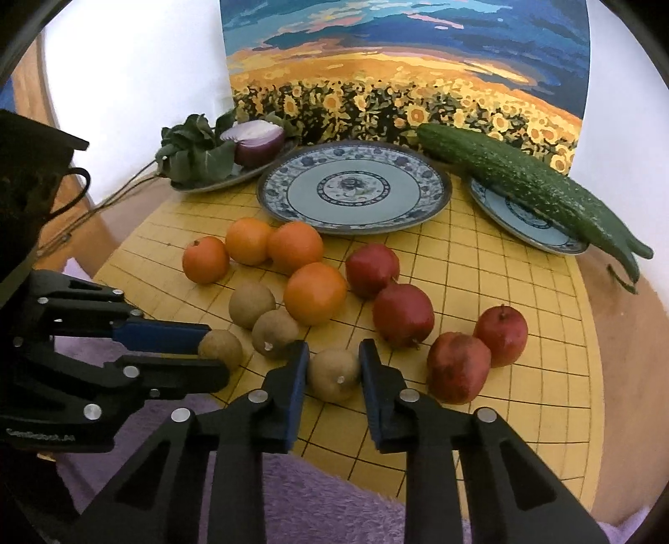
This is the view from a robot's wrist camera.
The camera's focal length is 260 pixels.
(1) the depth at the long green cucumber at (526, 188)?
[a] 0.17 meters [b] 0.32 meters
Solution: [a] 0.17 meters
(2) I want to know how far the large blue-and-white patterned ceramic plate at (434, 184) is from the camera.
[a] 0.90 meters [b] 0.21 meters [c] 0.44 meters
Solution: [b] 0.21 meters
(3) Work out which of the spot at (425, 124) and the smaller patterned plate at (514, 221) is closer to the camera.
[a] the spot at (425, 124) [b] the smaller patterned plate at (514, 221)
Solution: [b] the smaller patterned plate at (514, 221)
(4) Please report the distance between the lens and the spot at (405, 190).
[a] 0.06 meters [b] 0.22 meters [c] 0.03 meters [d] 0.11 meters
Solution: [b] 0.22 meters
(5) Which of these two is further from the camera: the spot at (422, 332), the spot at (381, 437)?
[a] the spot at (381, 437) [b] the spot at (422, 332)
Solution: [b] the spot at (422, 332)
(6) Taking depth into account, what's the distance between the long green cucumber at (526, 188) and the large blue-and-white patterned ceramic plate at (434, 184)?
[a] 0.26 meters [b] 0.09 meters [c] 0.15 meters [d] 0.05 meters
Solution: [b] 0.09 meters
(7) What is the Euclidean distance between the spot at (425, 124) and the smaller patterned plate at (514, 221)?
[a] 0.09 meters [b] 0.14 meters
Solution: [b] 0.14 meters
